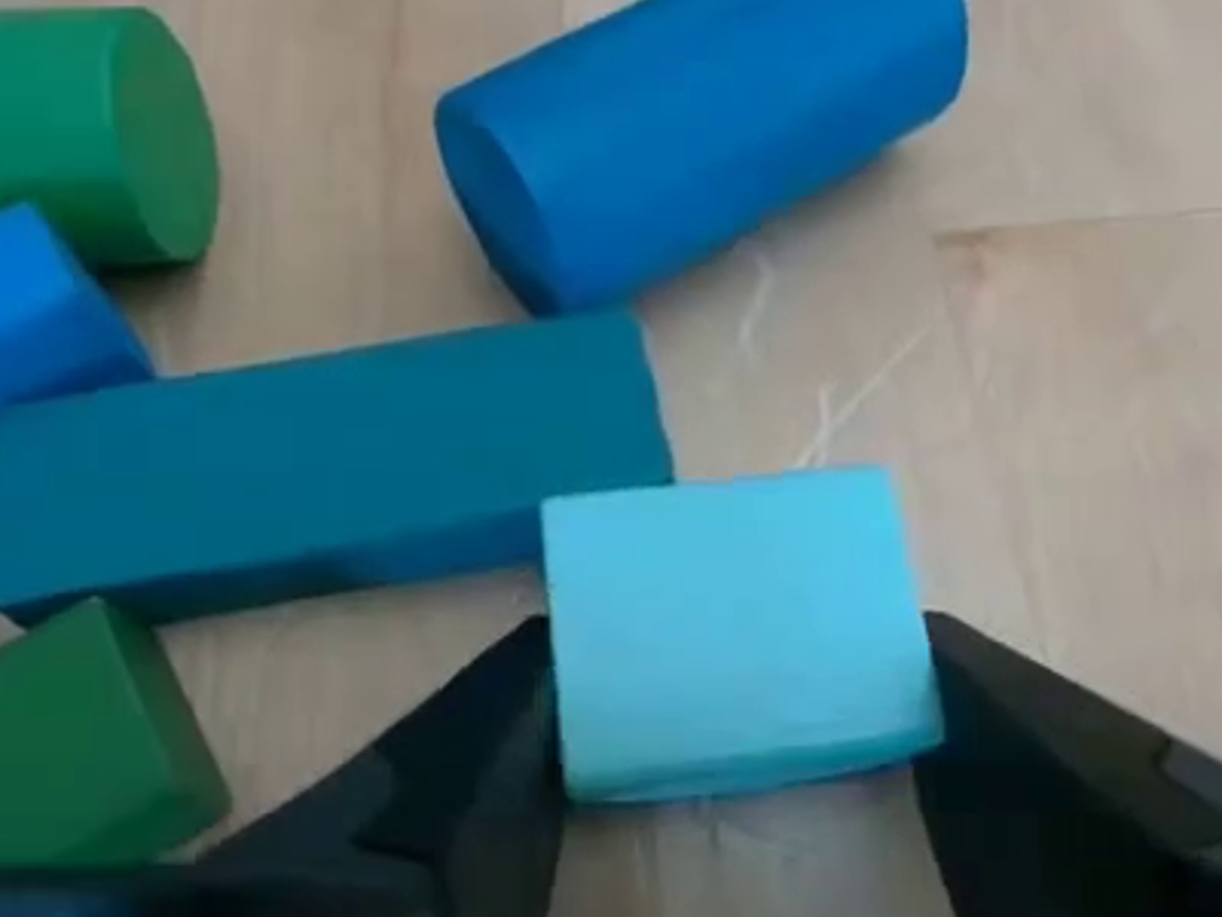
**Question:** If the image were flipped only top to bottom, which side of the teal bar would the blue cylinder at [704, 111] be on, right or left?
**Answer:** right

**Question:** Which side of the teal bar is the inner side, facing the blue cylinder at [704, 111], in the image, left or right?
**Answer:** right

**Question:** In pixel coordinates where y counts downward from the top row, which of the blue cylinder at [704, 111] or the light blue cube at [737, 622] has the larger y value?
**Answer:** the light blue cube

**Question:** Rotate this image 180 degrees: would the blue cylinder at [704, 111] then appear lower than the teal bar?
**Answer:** yes

